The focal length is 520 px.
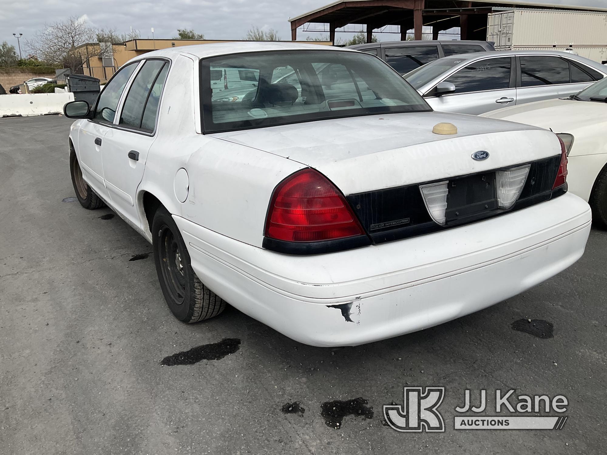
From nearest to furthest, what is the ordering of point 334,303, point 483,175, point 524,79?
1. point 334,303
2. point 483,175
3. point 524,79

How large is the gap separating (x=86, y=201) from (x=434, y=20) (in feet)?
104

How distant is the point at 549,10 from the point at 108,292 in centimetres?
2937

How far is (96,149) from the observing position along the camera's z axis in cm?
426

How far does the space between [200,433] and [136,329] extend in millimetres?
1126

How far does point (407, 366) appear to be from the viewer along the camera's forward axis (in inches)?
106

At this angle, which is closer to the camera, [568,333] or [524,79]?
[568,333]

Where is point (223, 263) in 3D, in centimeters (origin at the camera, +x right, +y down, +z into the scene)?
(-38, 17, 241)

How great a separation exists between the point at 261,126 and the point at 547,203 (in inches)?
61.3

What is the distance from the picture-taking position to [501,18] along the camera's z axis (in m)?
24.0

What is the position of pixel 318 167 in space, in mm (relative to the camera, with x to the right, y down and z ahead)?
(59, -240, 2074)

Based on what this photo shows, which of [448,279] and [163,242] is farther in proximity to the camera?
[163,242]

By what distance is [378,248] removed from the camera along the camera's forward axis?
214 centimetres

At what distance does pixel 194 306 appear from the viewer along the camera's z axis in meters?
2.99

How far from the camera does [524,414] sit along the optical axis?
231 centimetres

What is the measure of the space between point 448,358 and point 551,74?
5.98m

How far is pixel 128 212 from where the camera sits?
145 inches

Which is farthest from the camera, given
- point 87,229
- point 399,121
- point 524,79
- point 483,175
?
point 524,79

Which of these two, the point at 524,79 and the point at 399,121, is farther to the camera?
the point at 524,79

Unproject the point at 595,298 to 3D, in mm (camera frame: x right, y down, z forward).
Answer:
(1893, 464, 3346)

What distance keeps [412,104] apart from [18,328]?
9.48 ft

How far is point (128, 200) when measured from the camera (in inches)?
140

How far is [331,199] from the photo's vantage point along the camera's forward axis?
6.82 feet
